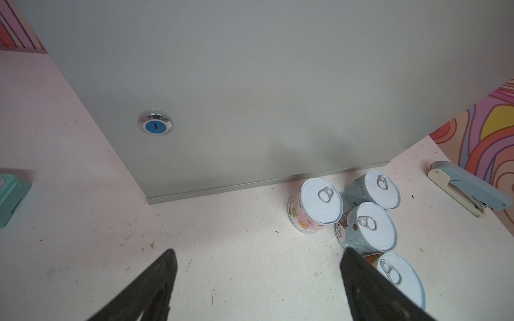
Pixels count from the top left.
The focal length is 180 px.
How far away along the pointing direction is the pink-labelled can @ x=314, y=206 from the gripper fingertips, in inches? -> 6.3in ahead.
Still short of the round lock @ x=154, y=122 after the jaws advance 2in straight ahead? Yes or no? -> Yes
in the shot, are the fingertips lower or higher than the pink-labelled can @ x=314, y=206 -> The fingertips are lower in the shot.
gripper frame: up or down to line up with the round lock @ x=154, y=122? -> The gripper should go up.
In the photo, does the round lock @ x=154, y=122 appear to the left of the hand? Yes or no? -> Yes
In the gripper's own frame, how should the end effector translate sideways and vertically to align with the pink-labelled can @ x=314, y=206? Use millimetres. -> Shift 93mm to the right and 106mm down.
